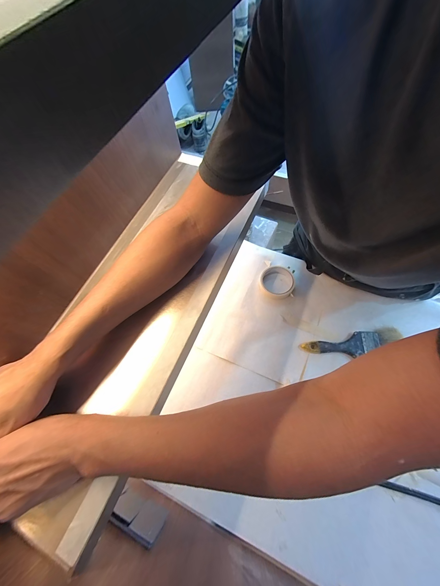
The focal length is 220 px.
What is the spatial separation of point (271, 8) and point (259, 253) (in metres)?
0.488

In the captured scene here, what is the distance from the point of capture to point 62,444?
0.233 meters

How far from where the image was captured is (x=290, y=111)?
0.212 m

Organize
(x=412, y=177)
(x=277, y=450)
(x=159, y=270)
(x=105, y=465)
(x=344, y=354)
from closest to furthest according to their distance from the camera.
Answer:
(x=277, y=450) → (x=412, y=177) → (x=105, y=465) → (x=159, y=270) → (x=344, y=354)

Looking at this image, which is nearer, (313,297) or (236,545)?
(236,545)

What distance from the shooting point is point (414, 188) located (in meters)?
0.195

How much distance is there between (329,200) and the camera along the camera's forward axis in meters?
0.256

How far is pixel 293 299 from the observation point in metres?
0.585

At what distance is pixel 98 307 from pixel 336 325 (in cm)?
52.2

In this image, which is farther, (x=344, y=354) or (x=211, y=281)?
(x=344, y=354)

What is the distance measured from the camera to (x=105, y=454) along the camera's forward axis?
219 millimetres

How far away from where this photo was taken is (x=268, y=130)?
23.2 cm

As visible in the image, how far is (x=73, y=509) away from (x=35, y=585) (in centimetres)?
5.2

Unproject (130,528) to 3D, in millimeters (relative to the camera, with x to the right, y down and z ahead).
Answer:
(-123, 327, 309)

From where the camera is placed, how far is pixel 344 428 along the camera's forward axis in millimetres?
151

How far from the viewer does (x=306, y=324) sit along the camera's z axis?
1.827 feet

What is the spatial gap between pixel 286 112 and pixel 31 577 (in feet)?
1.648

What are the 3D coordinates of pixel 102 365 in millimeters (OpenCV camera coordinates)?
(-165, 102, 314)

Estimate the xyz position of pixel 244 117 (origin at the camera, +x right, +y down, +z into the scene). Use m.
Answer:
(0.025, -0.180, 0.229)

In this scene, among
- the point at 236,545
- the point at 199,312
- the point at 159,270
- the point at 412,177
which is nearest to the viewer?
the point at 412,177

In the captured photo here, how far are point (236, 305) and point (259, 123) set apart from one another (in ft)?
1.362

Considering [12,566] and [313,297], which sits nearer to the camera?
[12,566]

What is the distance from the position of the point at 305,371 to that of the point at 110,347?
0.413m
